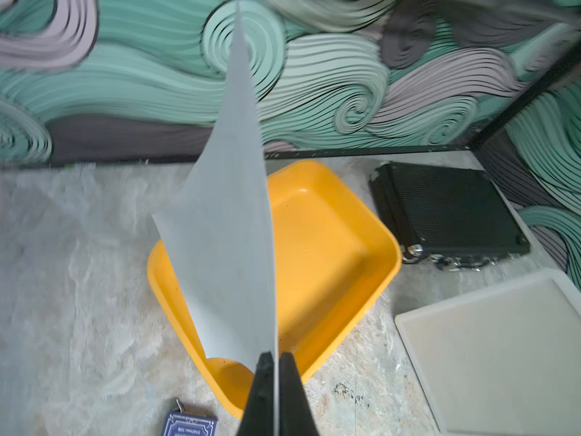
From the lens, the spot at 104,239 is about 37 centimeters away.
By my estimate, the spot at 466,372 is 37 centimeters from the camera.
From where the picture was taken, the spot at 41,338 is about 29 centimeters away.
The camera depth at the spot at 71,421 is 26 centimeters.
Seen from the camera, the spot at 554,212 lies at a depth of 68 centimeters.
Comparing the spot at 128,288 with the spot at 211,385, the object at greater depth is the spot at 128,288.
